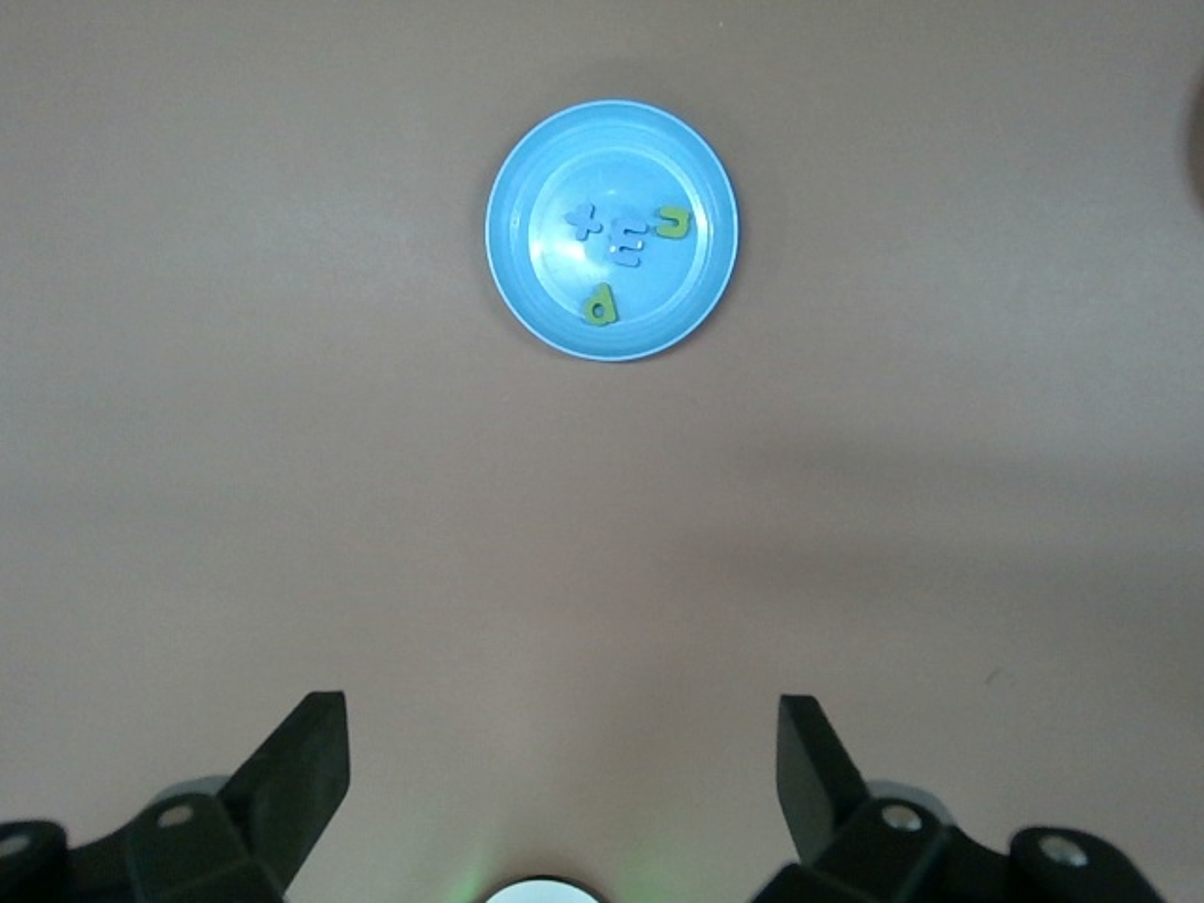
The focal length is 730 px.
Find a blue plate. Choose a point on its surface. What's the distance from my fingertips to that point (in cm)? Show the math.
Where the fingertips would meet: at (562, 735), depth ≈ 16.4 cm
Blue plate: at (661, 305), depth ≈ 59.9 cm
Ahead = object depth - fingertip depth = 59.9 - 16.4 = 43.5 cm
Right of the fingertips ≈ 5.4 cm
Down from the fingertips ≈ -18.8 cm
Total distance = √(ahead² + right² + down²) = √(43.5² + 5.4² + (-18.8)²) = 47.7 cm
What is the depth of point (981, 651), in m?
0.649
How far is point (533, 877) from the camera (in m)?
0.700
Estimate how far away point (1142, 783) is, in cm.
66.5
